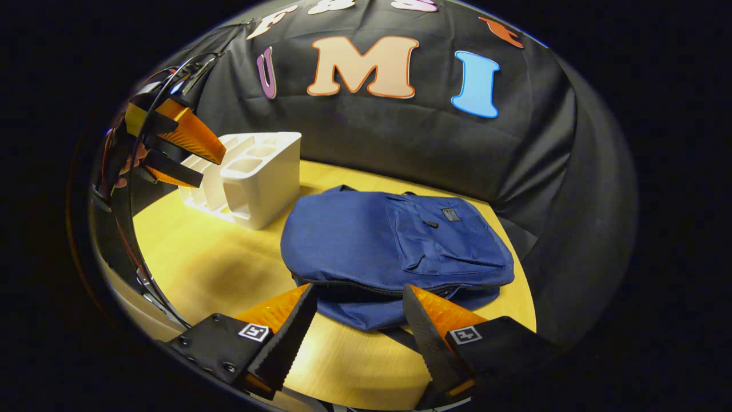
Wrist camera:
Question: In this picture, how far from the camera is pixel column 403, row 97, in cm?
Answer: 48.7 cm

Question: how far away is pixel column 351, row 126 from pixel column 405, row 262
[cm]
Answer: 57.1 cm

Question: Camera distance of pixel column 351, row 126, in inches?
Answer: 23.7 in

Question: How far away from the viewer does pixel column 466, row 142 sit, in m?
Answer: 0.520 m

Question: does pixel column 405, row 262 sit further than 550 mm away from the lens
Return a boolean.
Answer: false

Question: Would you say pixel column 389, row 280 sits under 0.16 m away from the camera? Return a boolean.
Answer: false

